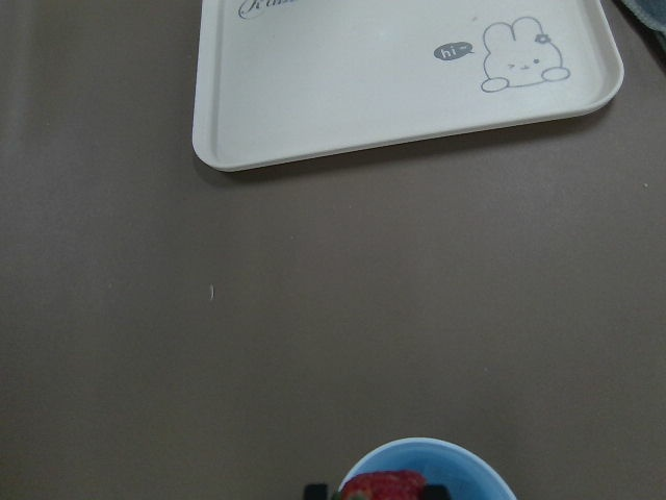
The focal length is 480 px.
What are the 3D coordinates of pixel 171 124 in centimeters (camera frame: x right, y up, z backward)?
(-13.3, 10.1, -39.4)

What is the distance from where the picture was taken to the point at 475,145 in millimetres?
329

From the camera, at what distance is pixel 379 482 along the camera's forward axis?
0.155 meters

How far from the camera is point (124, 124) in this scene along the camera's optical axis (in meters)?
0.405

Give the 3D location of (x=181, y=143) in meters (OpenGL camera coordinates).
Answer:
(-0.122, 0.084, -0.384)

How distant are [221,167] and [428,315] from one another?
0.185m

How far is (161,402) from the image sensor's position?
12.13 inches

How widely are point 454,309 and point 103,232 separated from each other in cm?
26.5

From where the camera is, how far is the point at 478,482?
7.71 inches

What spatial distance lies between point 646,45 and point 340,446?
33.4 cm

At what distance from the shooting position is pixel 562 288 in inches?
11.12

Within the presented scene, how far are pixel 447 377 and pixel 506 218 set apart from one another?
10.7cm

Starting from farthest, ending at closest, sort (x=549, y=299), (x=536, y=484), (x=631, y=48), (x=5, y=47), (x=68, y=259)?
(x=5, y=47) > (x=68, y=259) > (x=631, y=48) > (x=549, y=299) > (x=536, y=484)

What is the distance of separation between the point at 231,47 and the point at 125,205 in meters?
0.161

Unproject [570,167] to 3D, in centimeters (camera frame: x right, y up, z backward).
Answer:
(15.2, 5.2, -30.9)

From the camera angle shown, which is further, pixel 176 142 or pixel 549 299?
pixel 176 142

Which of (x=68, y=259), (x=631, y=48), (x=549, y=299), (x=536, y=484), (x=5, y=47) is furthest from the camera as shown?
(x=5, y=47)

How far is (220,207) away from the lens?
35.4cm

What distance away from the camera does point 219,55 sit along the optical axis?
0.410m

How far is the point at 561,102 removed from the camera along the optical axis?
12.76 inches

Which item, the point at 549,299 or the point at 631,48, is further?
the point at 631,48

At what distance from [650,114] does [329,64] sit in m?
0.228

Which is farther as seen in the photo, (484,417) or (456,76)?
(456,76)
